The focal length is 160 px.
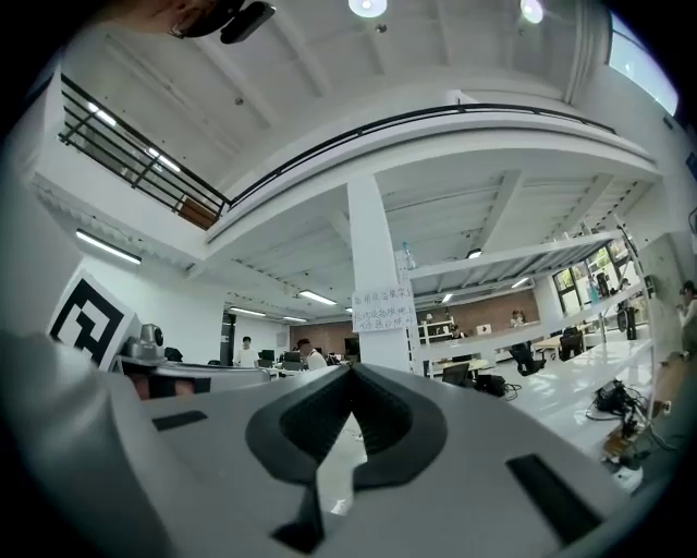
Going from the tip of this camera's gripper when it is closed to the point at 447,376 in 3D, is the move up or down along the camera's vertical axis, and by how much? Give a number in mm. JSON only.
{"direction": "down", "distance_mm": 1439}

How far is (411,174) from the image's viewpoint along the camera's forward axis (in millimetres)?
1074

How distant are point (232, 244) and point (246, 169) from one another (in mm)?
2746

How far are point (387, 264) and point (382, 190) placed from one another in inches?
29.93

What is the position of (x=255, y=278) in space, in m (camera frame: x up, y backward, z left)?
(0.055, -2.873, 1.865)

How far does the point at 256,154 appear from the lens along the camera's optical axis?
2781 mm

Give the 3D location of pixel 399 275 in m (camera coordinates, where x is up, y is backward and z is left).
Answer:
(0.032, -0.847, -0.247)

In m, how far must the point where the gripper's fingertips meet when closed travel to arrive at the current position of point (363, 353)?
0.703

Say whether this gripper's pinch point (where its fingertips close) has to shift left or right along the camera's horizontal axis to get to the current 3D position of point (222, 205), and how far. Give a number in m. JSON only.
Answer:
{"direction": "left", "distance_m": 2.318}

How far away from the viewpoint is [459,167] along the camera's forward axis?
969 mm

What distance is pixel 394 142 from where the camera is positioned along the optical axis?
1.048 metres

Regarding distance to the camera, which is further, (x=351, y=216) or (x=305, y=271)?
(x=305, y=271)

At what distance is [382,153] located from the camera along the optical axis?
1115 millimetres

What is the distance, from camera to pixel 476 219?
6.167 feet

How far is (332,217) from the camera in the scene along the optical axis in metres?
1.620

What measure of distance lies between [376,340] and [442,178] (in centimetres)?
130.4

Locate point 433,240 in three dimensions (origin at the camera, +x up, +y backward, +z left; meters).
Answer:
(0.642, -2.370, -1.274)

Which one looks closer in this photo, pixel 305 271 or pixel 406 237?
pixel 406 237

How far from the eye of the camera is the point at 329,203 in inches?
51.93

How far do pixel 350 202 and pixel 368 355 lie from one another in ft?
3.147

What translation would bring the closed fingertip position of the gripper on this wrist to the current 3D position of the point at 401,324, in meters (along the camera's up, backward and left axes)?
(-0.136, -0.586, -0.222)

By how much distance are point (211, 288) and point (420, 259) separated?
14.573 feet

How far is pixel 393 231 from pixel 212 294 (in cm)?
385.8

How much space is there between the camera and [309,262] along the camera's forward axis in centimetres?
278.9

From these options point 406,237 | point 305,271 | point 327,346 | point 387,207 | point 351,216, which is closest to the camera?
point 351,216

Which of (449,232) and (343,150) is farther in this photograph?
(449,232)

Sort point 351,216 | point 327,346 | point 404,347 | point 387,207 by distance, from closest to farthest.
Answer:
1. point 404,347
2. point 351,216
3. point 387,207
4. point 327,346
